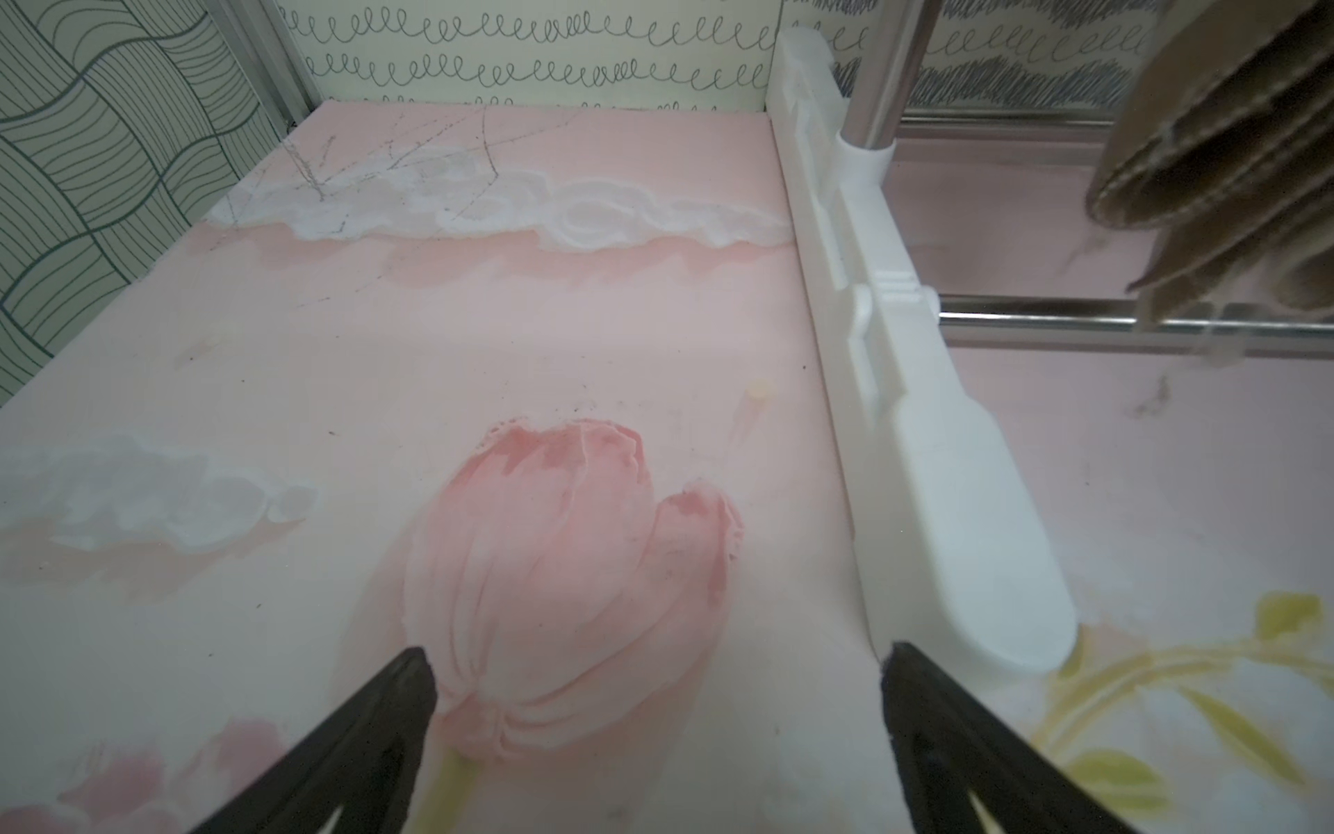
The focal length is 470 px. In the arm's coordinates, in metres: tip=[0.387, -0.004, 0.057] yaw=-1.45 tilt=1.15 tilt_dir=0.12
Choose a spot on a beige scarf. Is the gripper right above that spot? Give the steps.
Beige scarf: pixel (1178, 151)
Going straight down, the gripper lands at: (660, 711)
Offset right in the picture ≈ 0.134 m
Offset up in the picture ≈ 0.102 m
Picture right, in the arm's axes = (cos(yaw), sin(yaw)) = (cos(-1.45), sin(-1.45)) = (0.121, -0.993)
Picture up, in the arm's axes = (-sin(yaw), cos(yaw)) = (0.993, 0.121)
Move = offset right × picture right + offset up × picture up = 0.134 × (0.121, -0.993) + 0.102 × (0.993, 0.121) = (0.117, -0.121) m
Goal = tip + move = (0.387, -0.004) + (0.117, -0.121) = (0.504, -0.125) m
Distance to move = √(0.117² + (-0.121)²) = 0.168 m
Lined up (within 0.02 m)? 0.168 ≥ 0.02, so no
